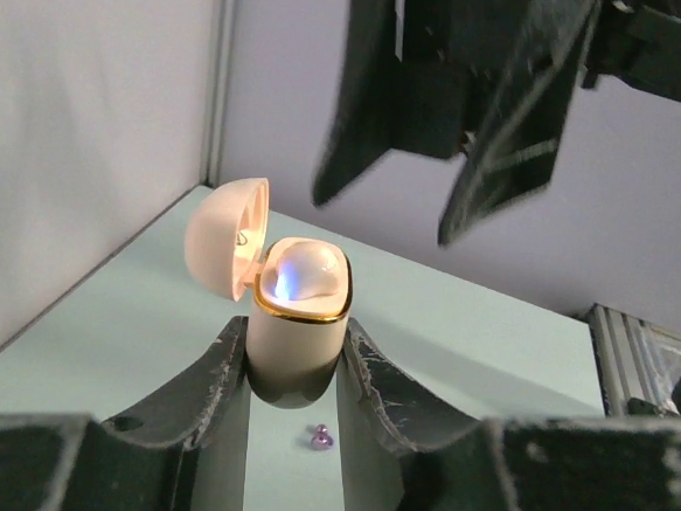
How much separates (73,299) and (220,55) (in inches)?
17.77

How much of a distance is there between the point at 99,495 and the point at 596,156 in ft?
2.78

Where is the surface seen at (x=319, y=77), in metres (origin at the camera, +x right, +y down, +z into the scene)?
(-0.035, -0.284, 0.808)

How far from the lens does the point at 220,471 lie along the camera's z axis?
0.08m

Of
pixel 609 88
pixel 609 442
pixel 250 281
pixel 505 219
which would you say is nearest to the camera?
pixel 609 442

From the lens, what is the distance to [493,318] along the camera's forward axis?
0.79m

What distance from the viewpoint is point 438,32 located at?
0.25 meters

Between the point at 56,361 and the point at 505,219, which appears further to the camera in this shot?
the point at 505,219

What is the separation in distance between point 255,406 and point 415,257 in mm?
469

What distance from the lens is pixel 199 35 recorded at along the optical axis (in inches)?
29.36

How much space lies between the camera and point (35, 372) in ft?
1.71

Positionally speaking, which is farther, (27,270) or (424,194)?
(424,194)

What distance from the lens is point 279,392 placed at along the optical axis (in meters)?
0.11

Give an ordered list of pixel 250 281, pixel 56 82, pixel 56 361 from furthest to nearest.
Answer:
pixel 56 361, pixel 56 82, pixel 250 281

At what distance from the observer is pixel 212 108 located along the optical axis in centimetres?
85.7

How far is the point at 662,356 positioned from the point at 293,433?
62.0 cm

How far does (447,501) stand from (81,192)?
64.7 cm

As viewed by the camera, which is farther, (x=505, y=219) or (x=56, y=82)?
(x=505, y=219)

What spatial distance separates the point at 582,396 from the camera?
701 millimetres

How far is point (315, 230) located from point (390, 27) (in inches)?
25.13

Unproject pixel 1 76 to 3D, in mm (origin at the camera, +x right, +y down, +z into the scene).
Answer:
(-306, -162, 432)

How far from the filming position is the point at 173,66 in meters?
0.71

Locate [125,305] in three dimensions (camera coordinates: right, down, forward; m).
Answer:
(-0.279, 0.065, 0.630)
